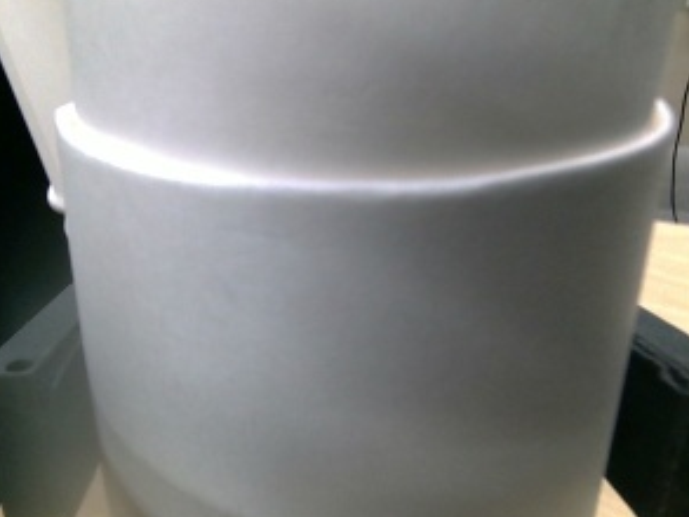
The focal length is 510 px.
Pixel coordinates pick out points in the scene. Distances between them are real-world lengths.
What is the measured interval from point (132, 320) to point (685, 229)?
0.531m

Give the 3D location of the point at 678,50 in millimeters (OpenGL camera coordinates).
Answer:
(810, 510, -1359)

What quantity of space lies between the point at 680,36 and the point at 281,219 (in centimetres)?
162.4

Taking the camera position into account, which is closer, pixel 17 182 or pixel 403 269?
pixel 403 269

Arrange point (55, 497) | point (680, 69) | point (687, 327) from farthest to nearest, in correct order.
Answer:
point (680, 69), point (687, 327), point (55, 497)

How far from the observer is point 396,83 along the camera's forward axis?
0.039 meters

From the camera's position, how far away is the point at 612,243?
0.051 meters

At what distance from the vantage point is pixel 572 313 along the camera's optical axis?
0.052 meters

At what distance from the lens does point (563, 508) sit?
63mm

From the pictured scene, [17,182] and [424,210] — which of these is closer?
[424,210]

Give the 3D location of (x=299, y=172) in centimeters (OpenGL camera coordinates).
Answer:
(-0.4, 0.7, -4.1)

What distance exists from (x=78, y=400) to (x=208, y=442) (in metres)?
0.029

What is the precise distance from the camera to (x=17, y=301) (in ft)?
3.721

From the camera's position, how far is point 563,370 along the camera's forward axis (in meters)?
0.054

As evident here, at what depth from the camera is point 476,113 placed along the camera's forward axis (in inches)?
1.64

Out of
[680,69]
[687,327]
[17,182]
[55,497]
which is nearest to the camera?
[55,497]

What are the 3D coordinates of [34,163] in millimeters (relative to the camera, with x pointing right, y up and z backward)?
(-721, 222, -1111)

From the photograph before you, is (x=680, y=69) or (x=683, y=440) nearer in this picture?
(x=683, y=440)

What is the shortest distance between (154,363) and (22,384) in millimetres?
22

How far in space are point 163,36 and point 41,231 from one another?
131.9 cm

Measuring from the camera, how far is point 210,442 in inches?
2.01

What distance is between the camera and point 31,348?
0.064 m

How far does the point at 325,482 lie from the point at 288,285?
2.2 cm
